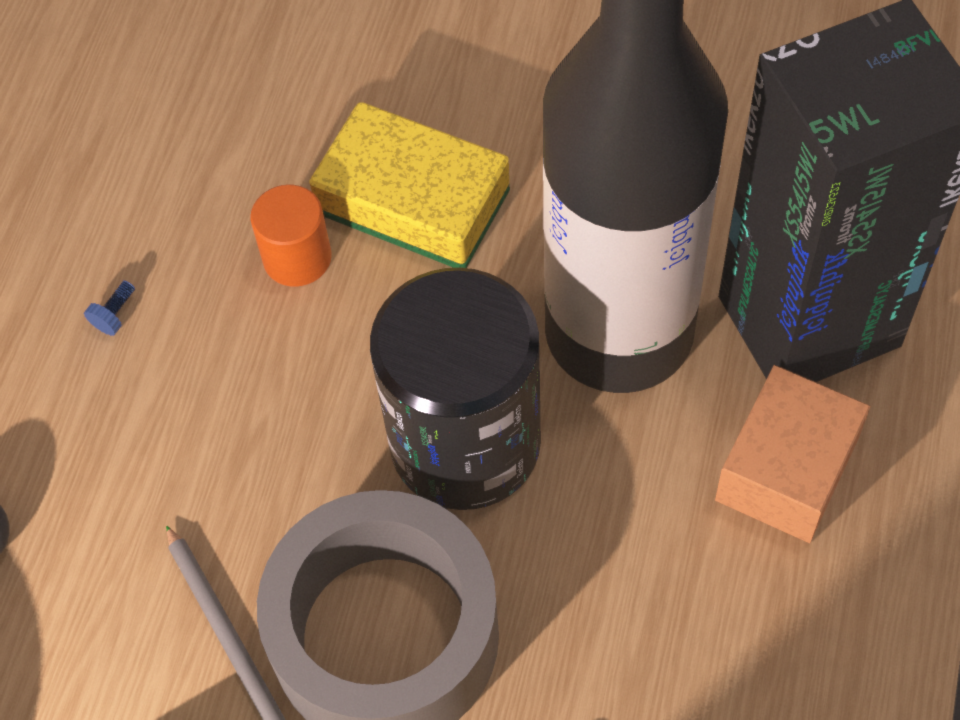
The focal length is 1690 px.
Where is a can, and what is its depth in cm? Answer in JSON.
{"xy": [459, 386], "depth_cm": 72.1}
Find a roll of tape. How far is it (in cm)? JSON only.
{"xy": [352, 545], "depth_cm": 77.9}
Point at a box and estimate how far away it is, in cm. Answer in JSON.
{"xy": [791, 453], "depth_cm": 77.9}
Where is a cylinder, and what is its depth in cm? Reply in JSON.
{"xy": [291, 235], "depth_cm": 83.9}
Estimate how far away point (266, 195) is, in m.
0.851
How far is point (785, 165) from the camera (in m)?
0.707
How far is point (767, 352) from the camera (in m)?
0.821
